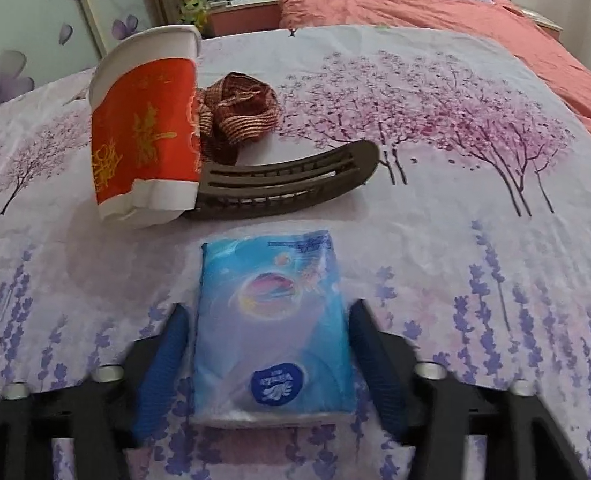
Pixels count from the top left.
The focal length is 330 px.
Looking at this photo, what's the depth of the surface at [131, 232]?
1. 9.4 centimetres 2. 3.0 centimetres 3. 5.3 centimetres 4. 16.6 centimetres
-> 4
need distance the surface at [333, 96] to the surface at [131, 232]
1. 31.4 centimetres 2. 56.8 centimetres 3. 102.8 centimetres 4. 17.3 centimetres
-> 4
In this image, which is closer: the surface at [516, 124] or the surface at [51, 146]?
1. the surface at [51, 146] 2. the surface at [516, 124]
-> 2
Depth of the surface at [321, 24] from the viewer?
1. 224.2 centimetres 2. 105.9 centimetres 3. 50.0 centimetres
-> 2
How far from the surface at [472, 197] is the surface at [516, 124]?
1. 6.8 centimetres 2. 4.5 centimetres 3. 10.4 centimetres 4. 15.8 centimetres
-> 3
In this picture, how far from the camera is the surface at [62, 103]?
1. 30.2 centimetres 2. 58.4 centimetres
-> 1
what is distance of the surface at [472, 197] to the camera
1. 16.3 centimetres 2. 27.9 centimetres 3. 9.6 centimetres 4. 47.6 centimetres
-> 1
